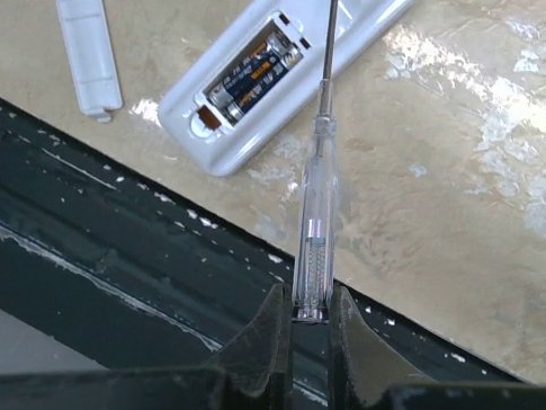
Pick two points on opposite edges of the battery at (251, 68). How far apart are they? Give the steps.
Physical size ≈ 4.2 cm
Opposite edges: (214, 104), (283, 38)
Size in pixels = √((283 − 214)² + (104 − 38)²) = 95 px
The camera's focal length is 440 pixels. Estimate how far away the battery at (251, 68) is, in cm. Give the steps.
Depth = focal length × physical size ÷ size in pixels = 440 × 4.2 ÷ 95 = 19.5 cm
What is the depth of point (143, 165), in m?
0.23
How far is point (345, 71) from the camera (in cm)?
21.3
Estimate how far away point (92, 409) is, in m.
0.03
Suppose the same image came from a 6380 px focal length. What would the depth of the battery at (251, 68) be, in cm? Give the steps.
Depth = focal length × physical size ÷ size in pixels = 6380 × 4.2 ÷ 95 = 282.1 cm
